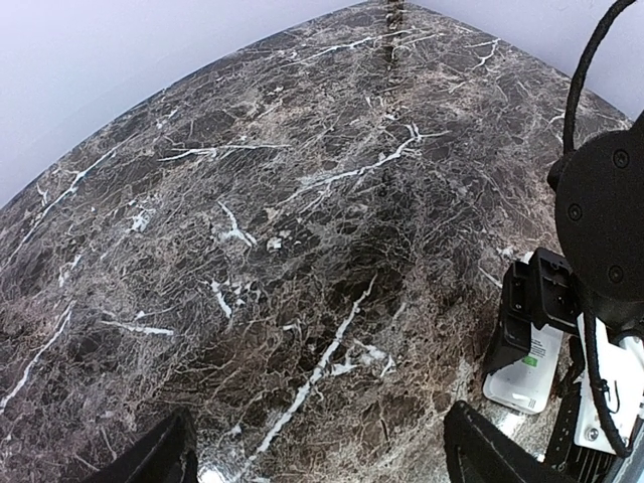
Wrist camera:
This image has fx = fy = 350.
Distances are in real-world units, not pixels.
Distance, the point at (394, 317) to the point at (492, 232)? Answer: Around 13.4 cm.
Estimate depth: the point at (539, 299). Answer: Around 16.6 cm.
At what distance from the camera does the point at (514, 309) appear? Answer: Around 18.5 cm.
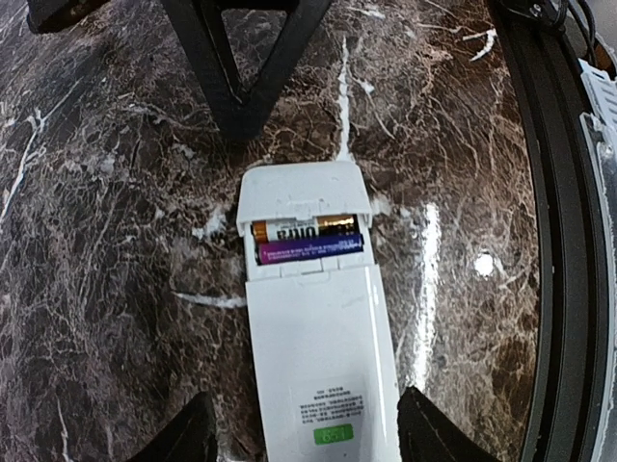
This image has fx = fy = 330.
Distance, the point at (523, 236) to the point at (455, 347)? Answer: Around 7.0 cm.
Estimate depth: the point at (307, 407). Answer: Around 11.3 cm.
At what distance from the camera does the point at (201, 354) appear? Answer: Around 13.7 cm.
